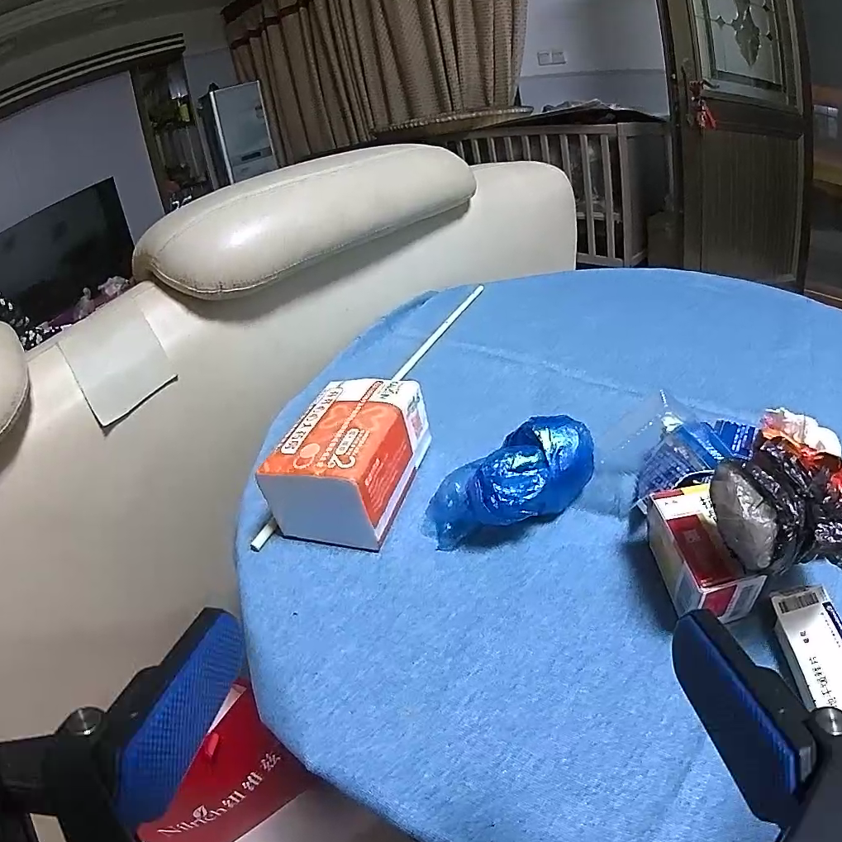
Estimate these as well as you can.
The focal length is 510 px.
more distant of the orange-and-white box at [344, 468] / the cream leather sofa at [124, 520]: The cream leather sofa.
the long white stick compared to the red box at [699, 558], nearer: The red box.
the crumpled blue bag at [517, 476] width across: 5.5 centimetres.
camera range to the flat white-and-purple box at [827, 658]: 22.7 centimetres.
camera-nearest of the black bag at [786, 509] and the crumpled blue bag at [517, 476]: The black bag.
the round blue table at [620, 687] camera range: 26.5 centimetres.
